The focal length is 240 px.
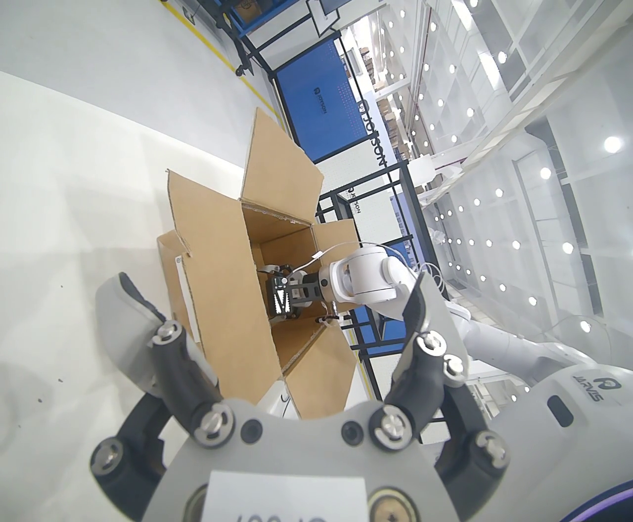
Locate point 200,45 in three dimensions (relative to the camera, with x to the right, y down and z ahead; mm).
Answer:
(-859, -1846, 1863)

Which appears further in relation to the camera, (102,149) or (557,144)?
(557,144)

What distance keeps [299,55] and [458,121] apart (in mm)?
3955

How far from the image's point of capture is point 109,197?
1.024 feet

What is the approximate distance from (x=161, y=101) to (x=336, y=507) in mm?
1810

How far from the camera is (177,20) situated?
1.669 m

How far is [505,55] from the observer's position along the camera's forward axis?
3.444 metres

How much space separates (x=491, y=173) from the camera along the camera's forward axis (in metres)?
4.905

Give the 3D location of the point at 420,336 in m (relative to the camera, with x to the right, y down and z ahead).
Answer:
(0.042, 0.026, 0.083)

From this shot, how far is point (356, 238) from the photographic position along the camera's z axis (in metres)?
0.619

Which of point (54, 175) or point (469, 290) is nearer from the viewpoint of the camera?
point (54, 175)

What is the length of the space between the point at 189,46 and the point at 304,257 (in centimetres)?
220.4

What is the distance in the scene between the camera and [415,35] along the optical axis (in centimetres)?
420.4

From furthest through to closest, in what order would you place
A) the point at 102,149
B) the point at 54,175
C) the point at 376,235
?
1. the point at 376,235
2. the point at 102,149
3. the point at 54,175

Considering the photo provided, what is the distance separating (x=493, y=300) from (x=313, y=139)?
5861 millimetres

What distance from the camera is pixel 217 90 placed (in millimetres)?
1923

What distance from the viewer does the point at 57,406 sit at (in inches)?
8.15

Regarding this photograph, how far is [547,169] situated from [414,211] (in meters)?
4.757

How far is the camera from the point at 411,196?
3.407 feet

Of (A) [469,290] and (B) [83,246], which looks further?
(A) [469,290]

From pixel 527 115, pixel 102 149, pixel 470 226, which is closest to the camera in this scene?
pixel 102 149

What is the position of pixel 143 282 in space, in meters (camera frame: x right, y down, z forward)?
(-0.221, 0.024, 0.322)

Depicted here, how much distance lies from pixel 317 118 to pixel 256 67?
98.0 centimetres
